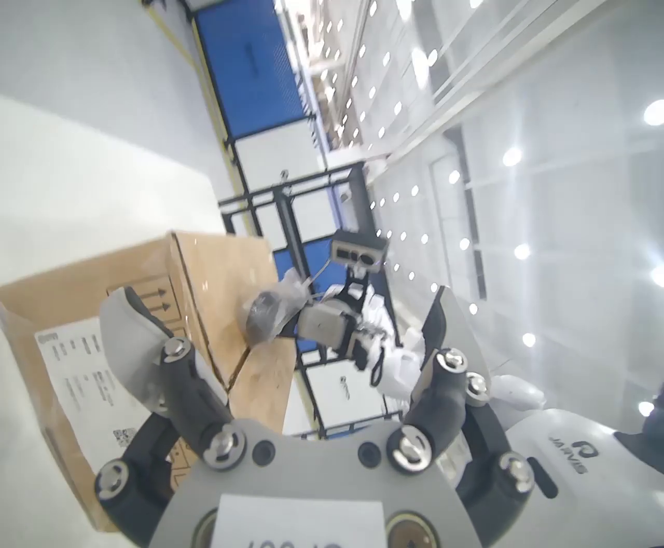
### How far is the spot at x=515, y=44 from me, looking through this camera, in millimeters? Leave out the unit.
2542

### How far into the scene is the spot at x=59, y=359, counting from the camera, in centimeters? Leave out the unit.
17.3

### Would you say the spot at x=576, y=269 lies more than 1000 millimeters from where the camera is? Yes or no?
yes

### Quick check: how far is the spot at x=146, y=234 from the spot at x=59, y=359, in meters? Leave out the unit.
0.246

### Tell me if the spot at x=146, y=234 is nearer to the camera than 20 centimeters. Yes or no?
no

